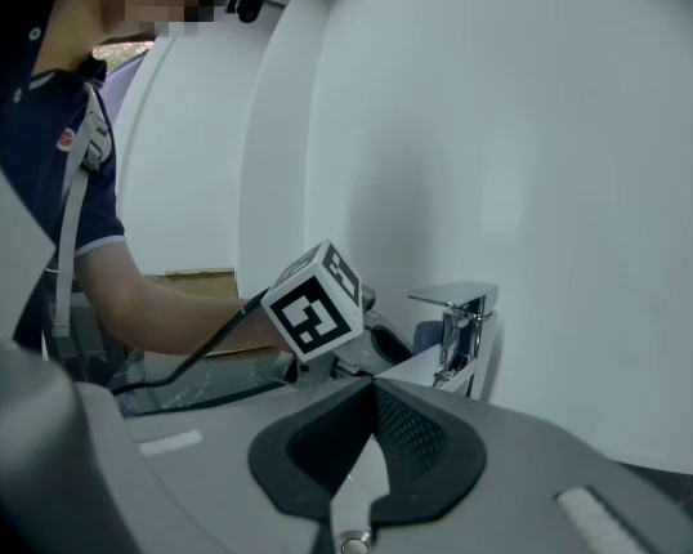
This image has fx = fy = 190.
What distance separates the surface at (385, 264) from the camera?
It's 33.1 centimeters away.
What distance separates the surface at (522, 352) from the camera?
It's 15.3 centimeters away.
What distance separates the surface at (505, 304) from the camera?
It's 17.3 centimeters away.
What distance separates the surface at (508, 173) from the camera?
It's 16.0 centimeters away.
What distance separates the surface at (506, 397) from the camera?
It's 16.2 centimeters away.
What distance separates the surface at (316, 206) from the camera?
It's 54.6 centimeters away.
